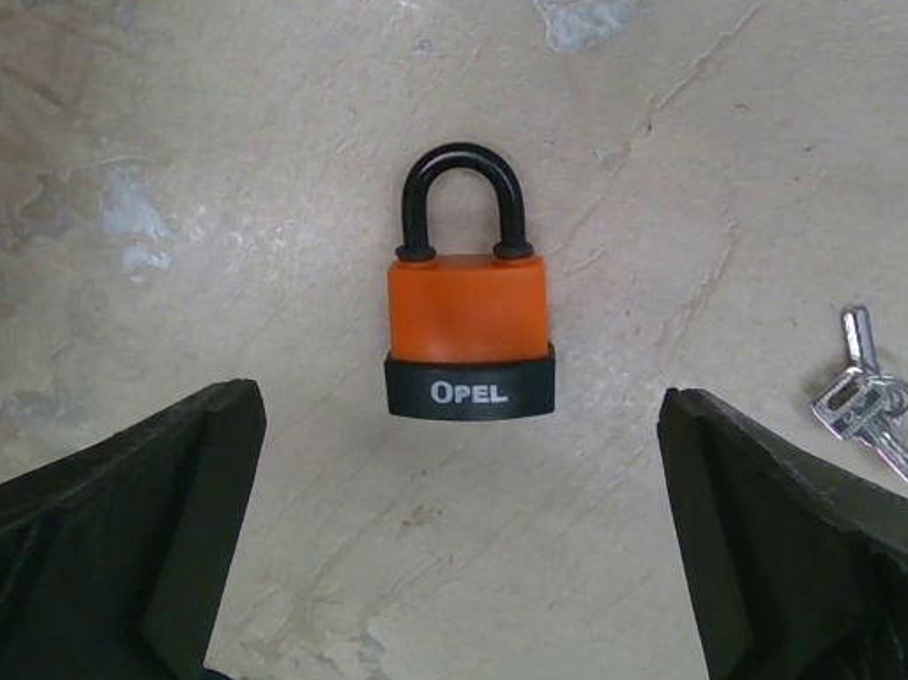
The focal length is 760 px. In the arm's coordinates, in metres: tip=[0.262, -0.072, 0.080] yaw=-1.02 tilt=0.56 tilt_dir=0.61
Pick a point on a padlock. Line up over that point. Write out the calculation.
Padlock: pixel (469, 368)
Spot straight below the gripper: (474, 314)
Offset right in the image: about -0.002 m
Offset up in the image: about -0.014 m
Image right, in the arm's axes = (cos(yaw), sin(yaw)) = (cos(-1.02), sin(-1.02)) = (0.523, -0.852)
Image up, in the arm's axes = (-sin(yaw), cos(yaw)) = (0.852, 0.523)
Move = offset right * image right + offset up * image up = -0.002 * (0.523, -0.852) + (-0.014) * (0.852, 0.523) = (-0.013, -0.006) m
New position = tip + move = (0.262, -0.072) + (-0.013, -0.006) = (0.249, -0.078) m
Distance to move = sqrt((-0.013)^2 + (-0.006)^2) = 0.014 m
Lined up to begin with (within 0.02 m)? 0.014 < 0.02, so yes
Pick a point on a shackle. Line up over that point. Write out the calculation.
Shackle: pixel (458, 156)
Spot straight below the gripper: (474, 314)
Offset right in the image: about -0.005 m
Offset up in the image: about 0.039 m
Image right, in the arm's axes = (cos(yaw), sin(yaw)) = (cos(-1.02), sin(-1.02)) = (0.523, -0.852)
Image up, in the arm's axes = (-sin(yaw), cos(yaw)) = (0.852, 0.523)
Move = offset right * image right + offset up * image up = -0.005 * (0.523, -0.852) + 0.039 * (0.852, 0.523) = (0.031, 0.025) m
New position = tip + move = (0.262, -0.072) + (0.031, 0.025) = (0.293, -0.047) m
Distance to move = sqrt(0.031^2 + 0.025^2) = 0.040 m
Lined up to begin with (within 0.02 m)? 0.040 >= 0.02, so no
